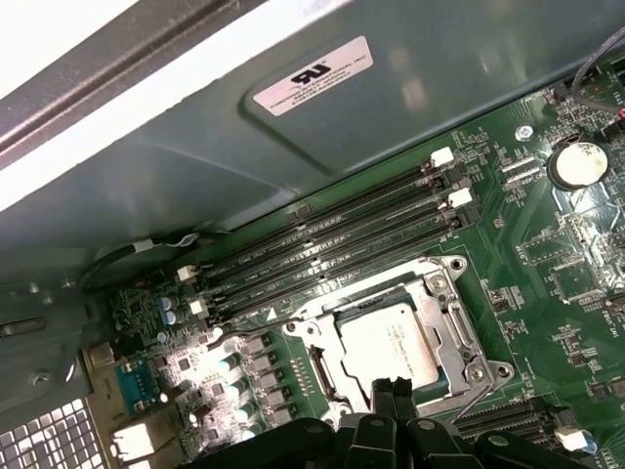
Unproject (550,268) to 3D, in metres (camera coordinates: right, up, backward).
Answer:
(0.112, -0.012, -0.179)

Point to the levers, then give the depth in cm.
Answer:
(474, 402), 18.3 cm

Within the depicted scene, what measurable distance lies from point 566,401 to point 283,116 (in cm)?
18.0

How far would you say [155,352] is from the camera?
240 millimetres

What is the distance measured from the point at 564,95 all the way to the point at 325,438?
0.590 ft

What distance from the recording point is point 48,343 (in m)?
0.181

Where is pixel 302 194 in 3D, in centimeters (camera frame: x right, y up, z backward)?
(-0.4, 2.5, -20.9)

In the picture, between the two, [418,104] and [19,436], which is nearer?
[418,104]

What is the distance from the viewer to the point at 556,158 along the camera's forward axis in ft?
0.572

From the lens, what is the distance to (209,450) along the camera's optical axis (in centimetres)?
22.9

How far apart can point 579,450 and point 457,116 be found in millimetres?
156

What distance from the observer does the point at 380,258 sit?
20.0cm

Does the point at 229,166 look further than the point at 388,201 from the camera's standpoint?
No

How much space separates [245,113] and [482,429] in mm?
181

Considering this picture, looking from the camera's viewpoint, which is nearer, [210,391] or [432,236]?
[432,236]

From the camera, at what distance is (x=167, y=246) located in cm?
20.8

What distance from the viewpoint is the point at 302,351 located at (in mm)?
212

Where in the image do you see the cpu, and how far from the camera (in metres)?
[391,342], 0.191 metres

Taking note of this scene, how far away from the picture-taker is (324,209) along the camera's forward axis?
8.18 inches

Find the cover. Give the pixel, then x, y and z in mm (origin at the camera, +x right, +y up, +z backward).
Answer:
(444, 293), at (65, -25, -188)
